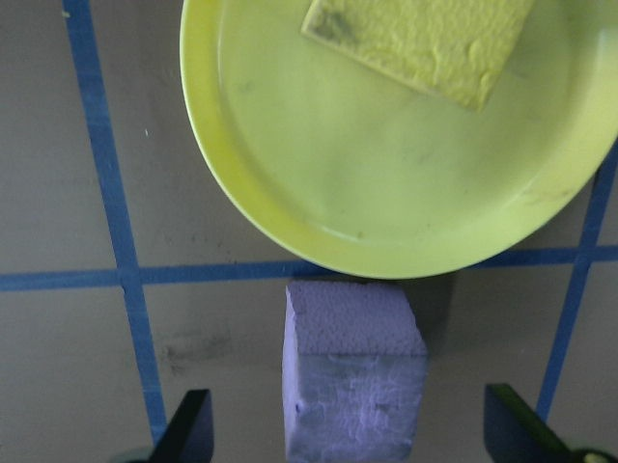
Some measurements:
Q1. In terms of depth, which comes first from the camera: the spot at pixel 82,91 or the spot at pixel 131,307?
A. the spot at pixel 131,307 B. the spot at pixel 82,91
A1. B

Q2. depth of the spot at pixel 75,255
A. 119 millimetres B. 391 millimetres C. 216 millimetres D. 709 millimetres
A2. C

Q3. Between the spot at pixel 306,352 and the spot at pixel 114,285, which is nearer the lens?
A. the spot at pixel 306,352 B. the spot at pixel 114,285
A3. A

Q4. How far is the spot at pixel 317,122 beyond the spot at pixel 188,20 as seen from the camera?
A4. 33 millimetres

Q5. The spot at pixel 82,91 and the spot at pixel 306,352: distance?
A. 219 millimetres B. 144 millimetres
A5. B

